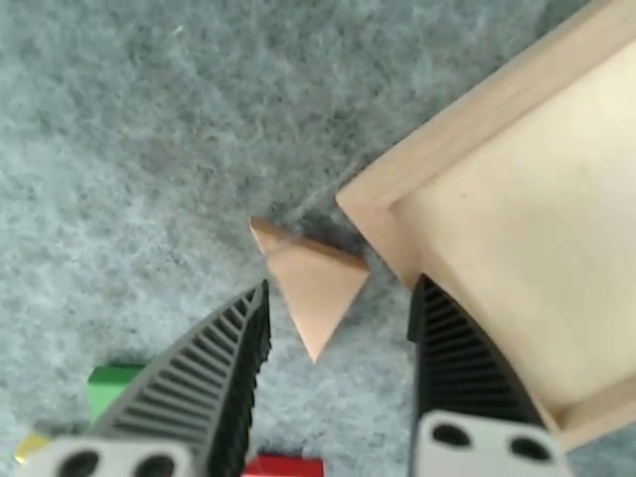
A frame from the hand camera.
- how far between the spot at pixel 69,307 and the spot at pixel 416,253
Report lengths in m.
= 0.099
- Camera-to-spot at pixel 132,375 range? Report lengths in m.
= 0.136
- Compute the depth of the spot at pixel 416,253 in camera coordinates. Report lengths in m.
= 0.122
- How far from the spot at pixel 333,337 is the spot at pixel 257,220? Report lengths in m.
= 0.044
- how far the spot at pixel 86,80 from the spot at pixel 261,191
Report lengths in m.
= 0.046
